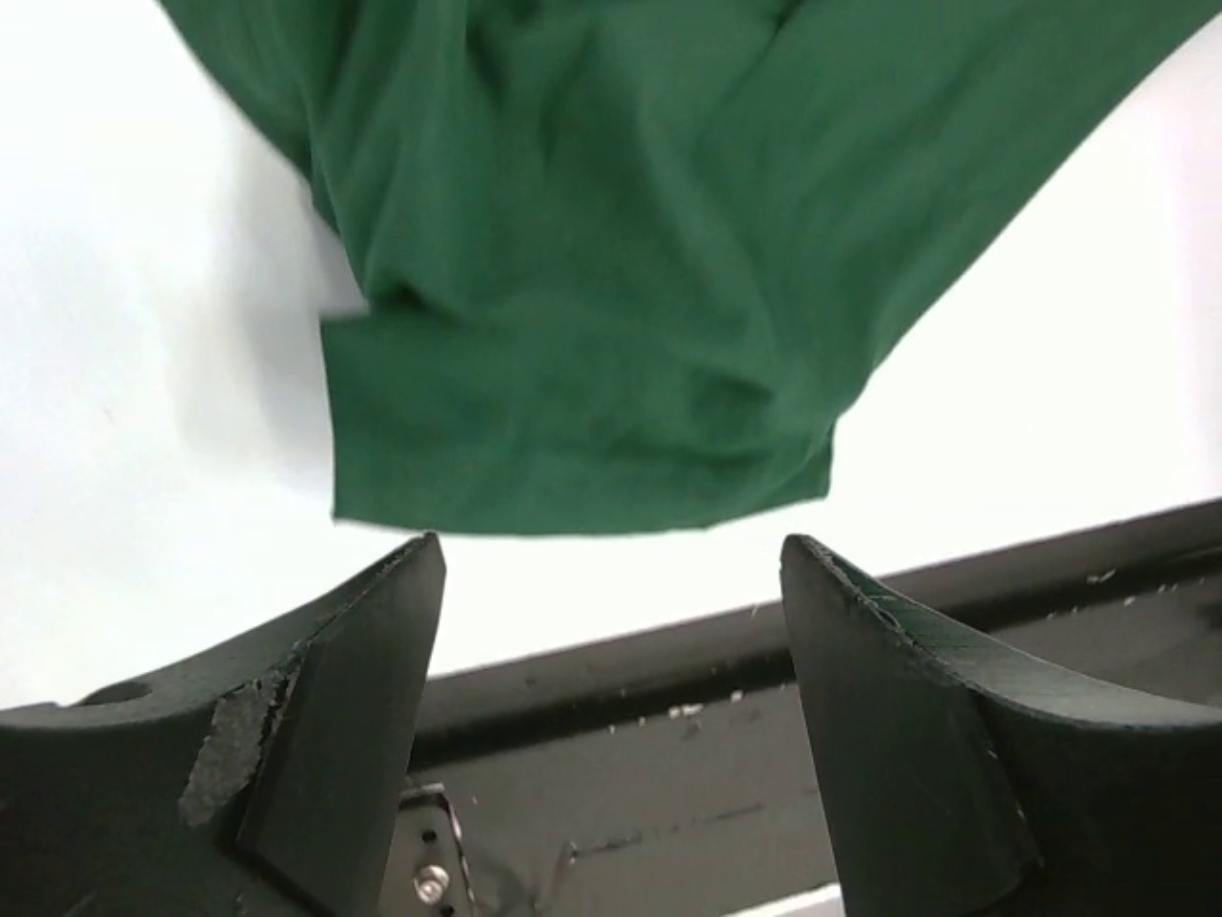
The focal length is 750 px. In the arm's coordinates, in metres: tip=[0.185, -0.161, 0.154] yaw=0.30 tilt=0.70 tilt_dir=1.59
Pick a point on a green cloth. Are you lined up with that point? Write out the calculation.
Green cloth: pixel (646, 230)
Spot straight below the gripper: (543, 453)
Gap right in the image ≈ 0.032 m
Gap up in the image ≈ 0.071 m
Image right, in the arm's axes = (cos(yaw), sin(yaw)) = (cos(0.30), sin(0.30)) = (0.955, 0.296)
Image up, in the arm's axes = (-sin(yaw), cos(yaw)) = (-0.296, 0.955)
Move = gap right × image right + gap up × image up = 0.032 × (0.955, 0.296) + 0.071 × (-0.296, 0.955) = (0.010, 0.077) m
Target = tip + move = (0.185, -0.161) + (0.010, 0.077) = (0.195, -0.084) m
Length of the move = √(0.010² + 0.077²) = 0.078 m
Lined up (within 0.02 m)? 0.078 ≥ 0.02, so no
